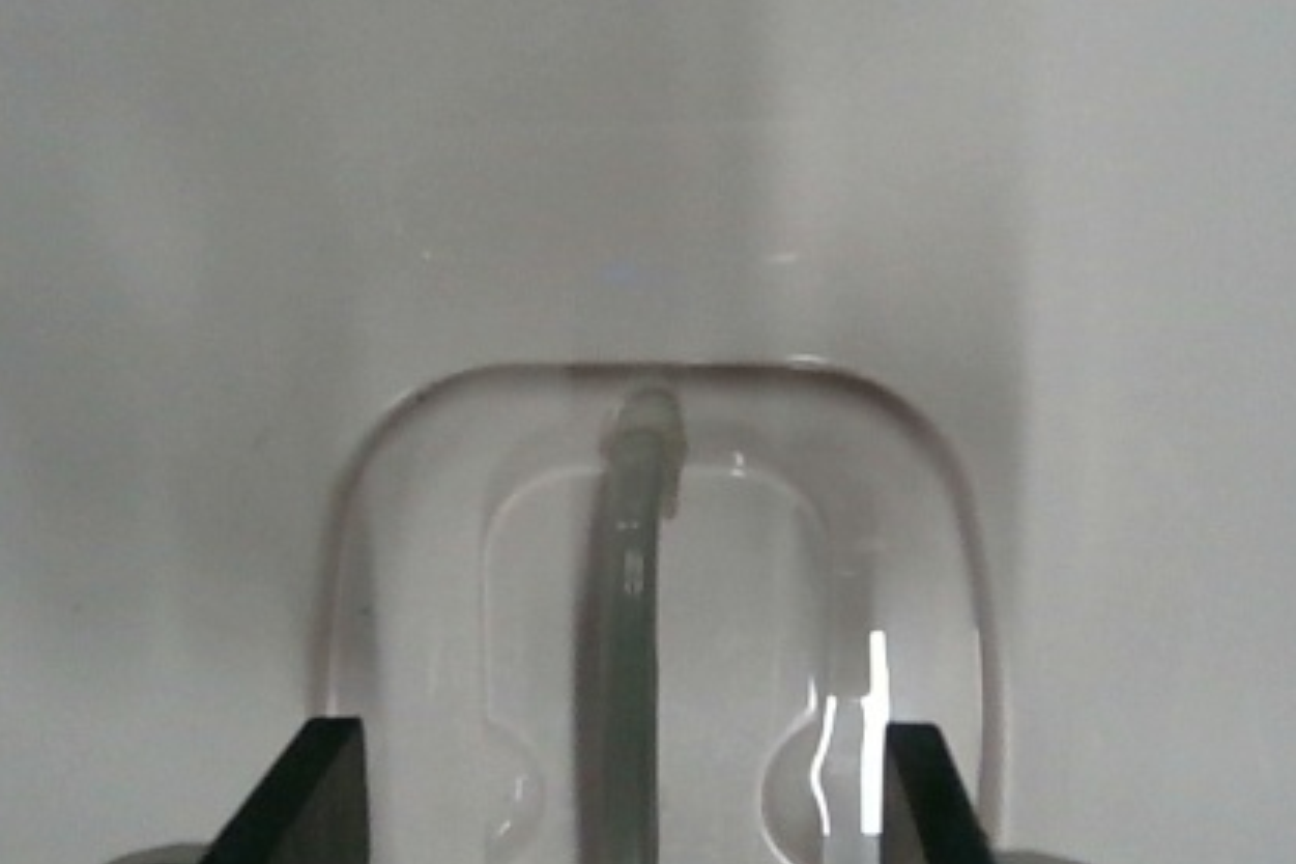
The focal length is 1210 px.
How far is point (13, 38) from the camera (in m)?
0.155
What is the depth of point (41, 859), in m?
0.173
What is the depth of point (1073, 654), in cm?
16.8
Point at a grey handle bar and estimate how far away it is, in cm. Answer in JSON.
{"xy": [623, 626], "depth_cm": 16.9}
